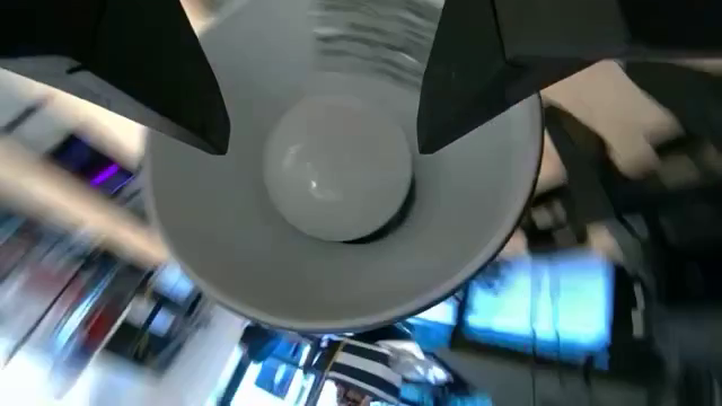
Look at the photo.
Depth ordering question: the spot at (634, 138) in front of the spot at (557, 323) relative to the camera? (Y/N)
Y.
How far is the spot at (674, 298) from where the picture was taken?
7.1 in.
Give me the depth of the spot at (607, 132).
17.6 in.
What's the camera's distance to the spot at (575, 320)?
29.1 in.
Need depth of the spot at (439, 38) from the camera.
3.4 in.
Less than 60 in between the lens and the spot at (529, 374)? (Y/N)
Y.
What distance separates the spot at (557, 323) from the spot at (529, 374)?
4.9 in.
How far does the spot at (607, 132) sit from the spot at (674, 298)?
13.2 in.
